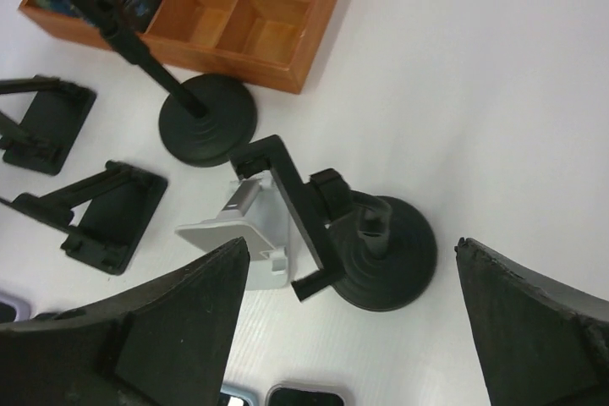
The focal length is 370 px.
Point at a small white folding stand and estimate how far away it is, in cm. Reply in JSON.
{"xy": [242, 217], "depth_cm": 28.6}
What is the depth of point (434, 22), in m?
0.42
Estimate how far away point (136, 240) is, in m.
0.38
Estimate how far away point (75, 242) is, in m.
0.38
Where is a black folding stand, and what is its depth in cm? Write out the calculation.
Location: (37, 139)
Endpoints: (27, 168), (50, 77)
Apparent span = sqrt((50 - 27)**2 + (168 - 77)**2) = 94 px
Real span ~ 10.7 cm
Depth = focal length * real span / apparent span = 370 * 10.7 / 94 = 42.1 cm
